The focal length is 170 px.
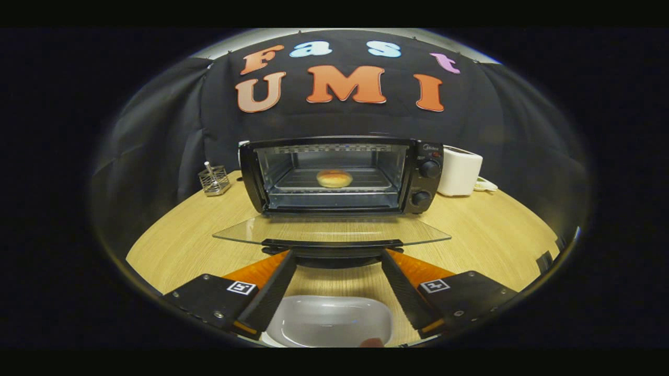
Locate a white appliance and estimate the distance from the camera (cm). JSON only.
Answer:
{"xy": [460, 171], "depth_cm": 36.5}

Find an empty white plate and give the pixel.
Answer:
(330,319)

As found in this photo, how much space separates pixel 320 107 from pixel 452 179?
714mm

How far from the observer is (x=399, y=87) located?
67.8cm

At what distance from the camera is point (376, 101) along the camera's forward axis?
70.9cm

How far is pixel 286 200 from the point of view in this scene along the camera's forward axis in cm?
32.4

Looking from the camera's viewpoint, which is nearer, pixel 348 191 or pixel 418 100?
pixel 348 191

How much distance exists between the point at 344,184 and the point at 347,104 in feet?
2.120

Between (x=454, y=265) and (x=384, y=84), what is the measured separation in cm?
91.2

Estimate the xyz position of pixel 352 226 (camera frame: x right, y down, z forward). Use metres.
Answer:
(0.025, 0.077, 0.312)

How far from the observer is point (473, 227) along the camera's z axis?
26.6 centimetres

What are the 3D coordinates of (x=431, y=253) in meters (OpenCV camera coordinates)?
(0.149, 0.116, 0.223)

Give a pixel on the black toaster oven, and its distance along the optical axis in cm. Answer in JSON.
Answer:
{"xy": [426, 153], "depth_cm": 24.2}

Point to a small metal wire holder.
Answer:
[215, 180]

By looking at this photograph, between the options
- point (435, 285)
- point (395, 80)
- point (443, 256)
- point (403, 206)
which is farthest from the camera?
point (395, 80)

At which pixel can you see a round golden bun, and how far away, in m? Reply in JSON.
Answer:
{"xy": [334, 179], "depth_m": 0.323}

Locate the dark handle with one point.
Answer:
(333,244)

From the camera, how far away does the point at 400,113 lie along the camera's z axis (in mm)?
736

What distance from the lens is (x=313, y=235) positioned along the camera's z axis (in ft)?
0.942

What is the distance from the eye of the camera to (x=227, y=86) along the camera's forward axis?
65.3cm

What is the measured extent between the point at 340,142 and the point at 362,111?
0.640 m

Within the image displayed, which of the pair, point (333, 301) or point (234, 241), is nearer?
point (333, 301)

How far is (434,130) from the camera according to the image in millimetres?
747
